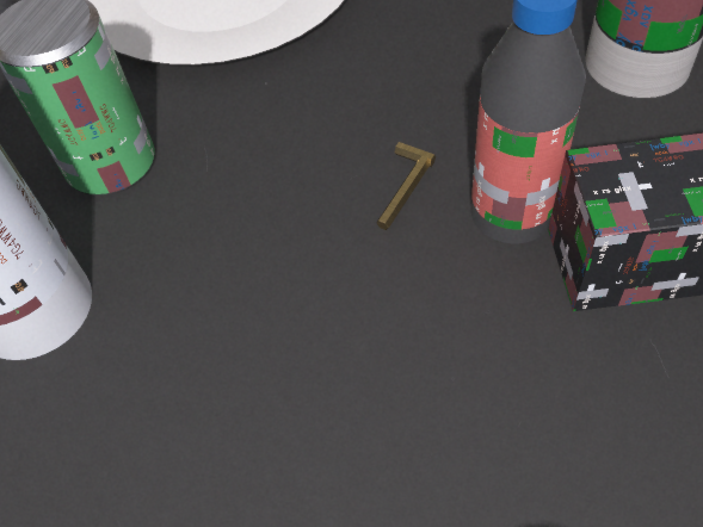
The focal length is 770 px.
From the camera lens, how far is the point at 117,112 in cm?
49.4

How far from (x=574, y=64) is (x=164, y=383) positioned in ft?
0.946

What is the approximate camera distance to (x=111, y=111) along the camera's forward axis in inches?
19.24

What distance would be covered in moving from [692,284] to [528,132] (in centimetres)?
13.8

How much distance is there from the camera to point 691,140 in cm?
42.7

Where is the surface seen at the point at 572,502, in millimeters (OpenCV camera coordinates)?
(114, 124, 392)

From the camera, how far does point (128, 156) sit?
1.705 ft

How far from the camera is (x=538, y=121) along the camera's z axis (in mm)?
400

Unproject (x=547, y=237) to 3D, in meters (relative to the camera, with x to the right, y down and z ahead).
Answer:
(0.125, -0.016, 0.489)

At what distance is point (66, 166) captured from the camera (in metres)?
0.516

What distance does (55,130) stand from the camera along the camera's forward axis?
0.484 meters

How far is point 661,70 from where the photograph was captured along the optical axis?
0.532m

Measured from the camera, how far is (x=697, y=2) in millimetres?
489

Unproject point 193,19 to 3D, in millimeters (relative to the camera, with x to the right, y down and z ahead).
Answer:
(-130, -201, 637)
